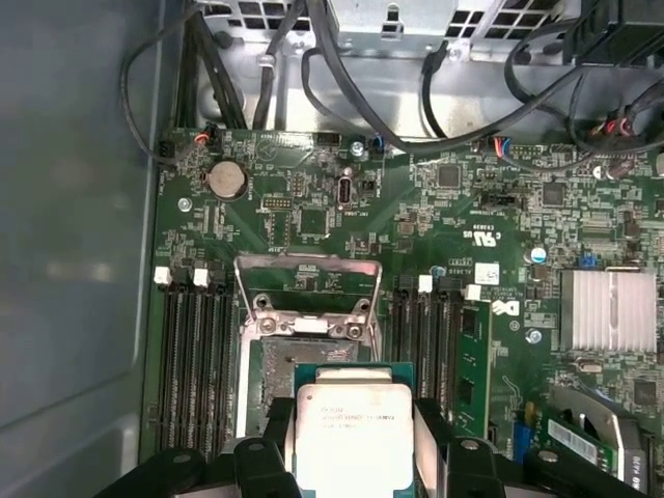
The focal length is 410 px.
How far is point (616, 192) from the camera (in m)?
0.226
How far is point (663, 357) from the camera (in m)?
0.219
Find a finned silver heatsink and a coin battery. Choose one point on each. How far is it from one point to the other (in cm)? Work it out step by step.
Finned silver heatsink: at (607, 310), depth ≈ 21.0 cm
Coin battery: at (225, 178), depth ≈ 22.3 cm
Difference in the image plane ≈ 21.2 cm
Depth difference = 22.3 − 21.0 = 1.3 cm
Straight-line distance = √(difference in the image plane² + depth difference²) = √(21.2² + 1.3²) = 21.2 cm
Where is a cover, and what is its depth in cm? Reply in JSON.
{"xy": [308, 264], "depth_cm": 22.6}
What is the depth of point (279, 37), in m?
0.237
